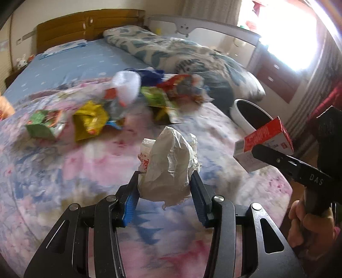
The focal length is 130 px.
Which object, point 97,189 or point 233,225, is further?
point 97,189

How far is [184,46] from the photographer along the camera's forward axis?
777 mm

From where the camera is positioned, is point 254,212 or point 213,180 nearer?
point 254,212

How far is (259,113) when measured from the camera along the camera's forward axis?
1.230ft

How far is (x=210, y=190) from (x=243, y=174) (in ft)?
0.483

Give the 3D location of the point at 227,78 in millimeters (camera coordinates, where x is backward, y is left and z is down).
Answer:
(-460, -261, -258)

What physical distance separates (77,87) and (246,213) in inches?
19.59

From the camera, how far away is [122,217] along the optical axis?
6.3 centimetres

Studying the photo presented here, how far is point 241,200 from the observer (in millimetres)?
158

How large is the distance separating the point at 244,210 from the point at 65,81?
2.431 feet

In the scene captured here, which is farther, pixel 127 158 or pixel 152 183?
pixel 127 158

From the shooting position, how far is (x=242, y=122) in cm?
28.0

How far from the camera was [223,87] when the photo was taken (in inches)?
17.36

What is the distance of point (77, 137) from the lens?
171mm

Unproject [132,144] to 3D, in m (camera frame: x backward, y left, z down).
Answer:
(-0.197, 0.050, 0.007)

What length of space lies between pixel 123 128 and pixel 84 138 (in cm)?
7.0

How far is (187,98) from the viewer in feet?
1.050
